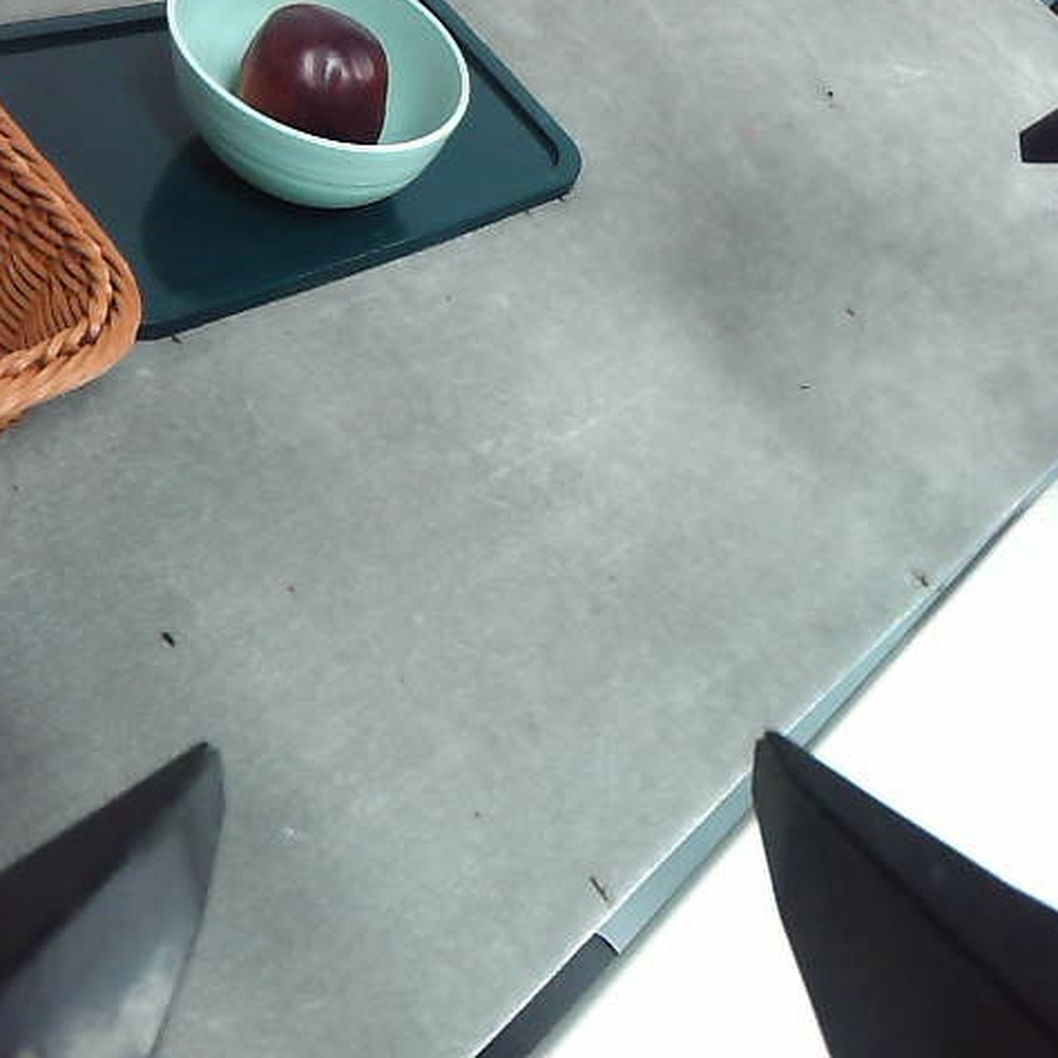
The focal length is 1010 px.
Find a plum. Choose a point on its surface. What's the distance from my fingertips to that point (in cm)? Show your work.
Where the fingertips would meet: at (500, 767), depth ≈ 12.3 cm
Plum: at (322, 72), depth ≈ 39.4 cm
Forward = object depth − fingertip depth = 39.4 − 12.3 = 27.1 cm
Right of the fingertips ≈ -6.7 cm
Down from the fingertips ≈ -20.5 cm
Total distance = √(forward² + right² + down²) = √(27.1² + (-6.7)² + (-20.5)²) = 34.6 cm
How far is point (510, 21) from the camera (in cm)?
56.6
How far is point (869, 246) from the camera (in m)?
0.58
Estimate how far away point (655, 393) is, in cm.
45.5
